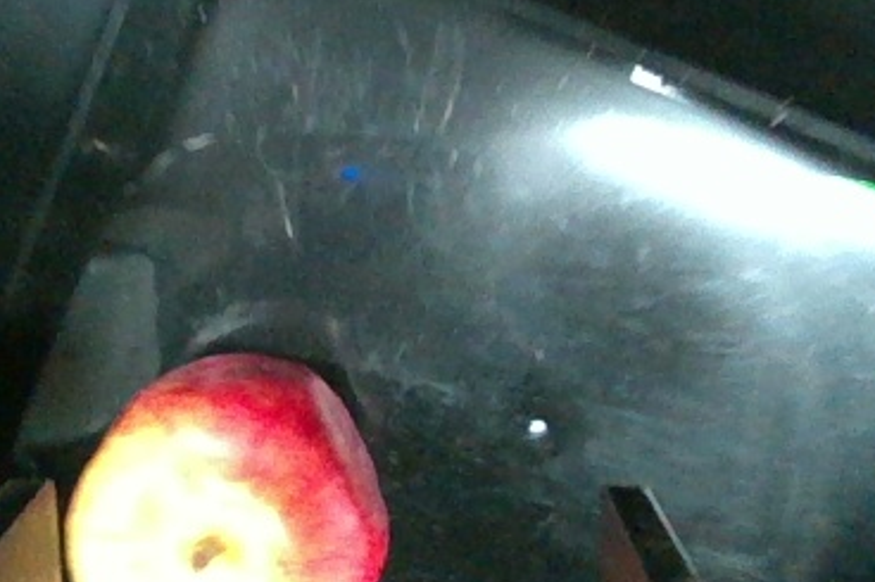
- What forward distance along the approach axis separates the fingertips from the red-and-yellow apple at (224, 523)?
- Roughly 2.3 cm.
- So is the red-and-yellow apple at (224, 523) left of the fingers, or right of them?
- Confirmed: left.
